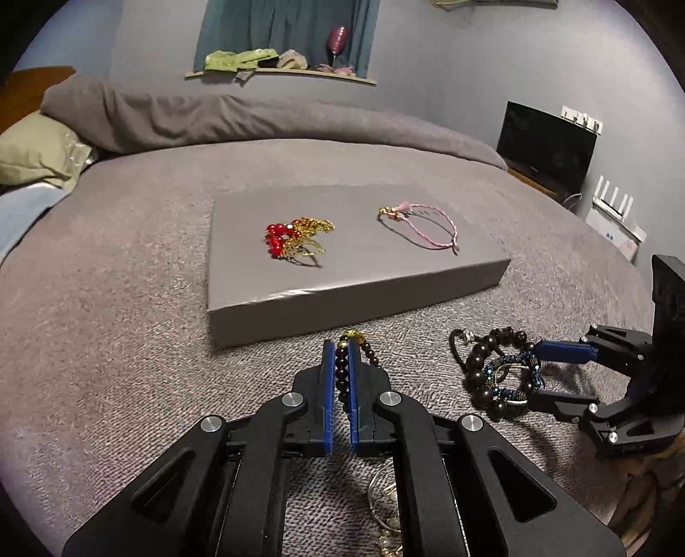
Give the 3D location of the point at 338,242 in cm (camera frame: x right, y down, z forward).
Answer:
(-0.4, -3.4, 21.4)

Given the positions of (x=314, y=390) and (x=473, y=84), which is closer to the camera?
(x=314, y=390)

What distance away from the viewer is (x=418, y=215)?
27.5 centimetres

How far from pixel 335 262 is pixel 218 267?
84mm

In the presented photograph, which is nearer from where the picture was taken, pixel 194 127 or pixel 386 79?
pixel 194 127

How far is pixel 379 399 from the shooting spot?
76 mm

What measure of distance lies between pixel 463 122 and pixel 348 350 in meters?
2.521

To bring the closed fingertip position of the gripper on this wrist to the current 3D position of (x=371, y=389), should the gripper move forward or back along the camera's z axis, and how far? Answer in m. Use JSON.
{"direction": "back", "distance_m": 0.045}

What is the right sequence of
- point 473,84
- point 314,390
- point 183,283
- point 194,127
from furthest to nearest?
point 473,84 > point 194,127 > point 183,283 > point 314,390

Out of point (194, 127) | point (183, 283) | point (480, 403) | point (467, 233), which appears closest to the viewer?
point (480, 403)

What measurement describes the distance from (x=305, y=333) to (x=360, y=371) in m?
0.097

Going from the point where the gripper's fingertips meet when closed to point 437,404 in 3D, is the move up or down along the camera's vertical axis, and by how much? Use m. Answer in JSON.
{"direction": "down", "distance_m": 0.042}

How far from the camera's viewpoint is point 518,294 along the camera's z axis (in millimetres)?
254

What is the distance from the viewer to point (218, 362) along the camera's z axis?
0.505 ft

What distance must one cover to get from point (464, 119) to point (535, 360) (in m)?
2.439

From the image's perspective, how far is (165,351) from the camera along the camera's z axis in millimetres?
149

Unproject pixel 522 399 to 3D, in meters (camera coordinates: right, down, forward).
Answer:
(0.123, 0.079, 0.137)

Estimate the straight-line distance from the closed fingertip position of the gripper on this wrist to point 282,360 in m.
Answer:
0.053

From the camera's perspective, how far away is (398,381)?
0.525 feet

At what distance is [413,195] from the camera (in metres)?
0.331

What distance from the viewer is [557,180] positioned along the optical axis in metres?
1.138

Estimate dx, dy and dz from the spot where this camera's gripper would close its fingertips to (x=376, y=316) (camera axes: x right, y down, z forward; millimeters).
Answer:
(27, -9, 72)

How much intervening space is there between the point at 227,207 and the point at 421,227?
0.652 feet

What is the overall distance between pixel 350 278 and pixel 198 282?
0.134 meters

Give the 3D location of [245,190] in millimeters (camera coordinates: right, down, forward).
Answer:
(-147, -142, 367)

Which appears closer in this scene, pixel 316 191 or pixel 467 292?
pixel 467 292

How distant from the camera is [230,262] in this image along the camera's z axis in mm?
178
